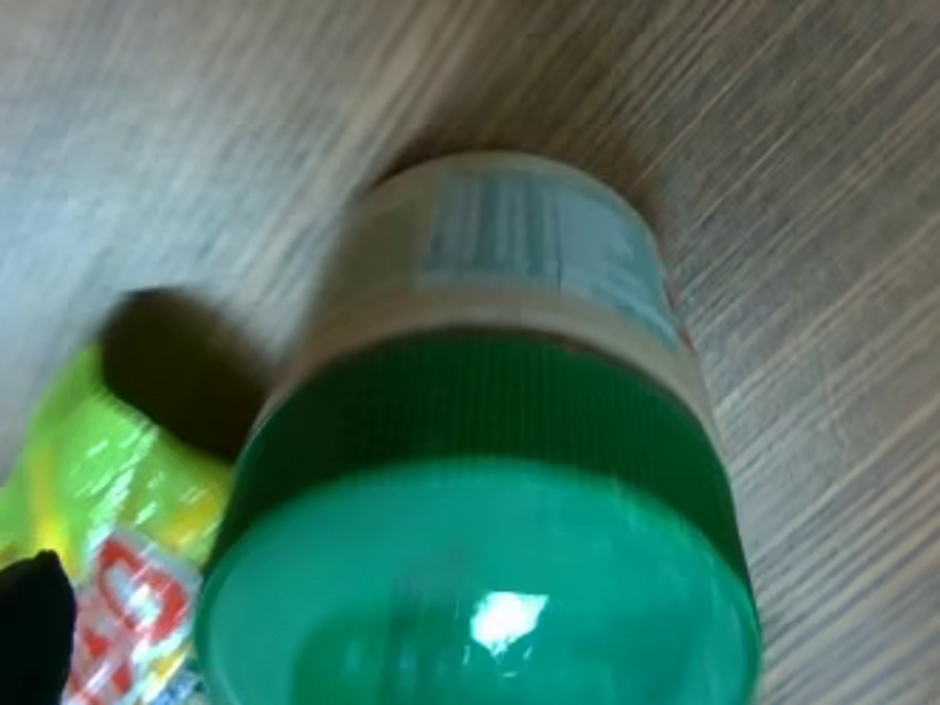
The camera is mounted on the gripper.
Quick check: fingertips to the green lid located at (x=479, y=621), along the approach axis, how far in inches?
Answer: About 0.2 inches
In the wrist view, how should the gripper be shifted to sit in line with the green lid located at (x=479, y=621) in inches?
Answer: 0.1 inches to the left, 0.3 inches down
